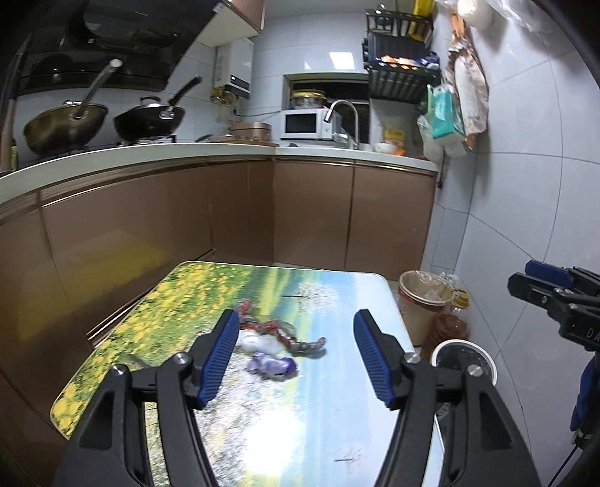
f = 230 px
- closer: the spot at pixel (299, 190) or the spot at pixel (224, 127): The spot at pixel (299, 190)
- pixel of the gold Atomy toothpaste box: Not in frame
- the reddish wrapper camera range: 35.9 centimetres
- white bin (x, y): (463, 360)
- the printed table at (330, 423) distance to camera: 23.3 centimetres
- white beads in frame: N
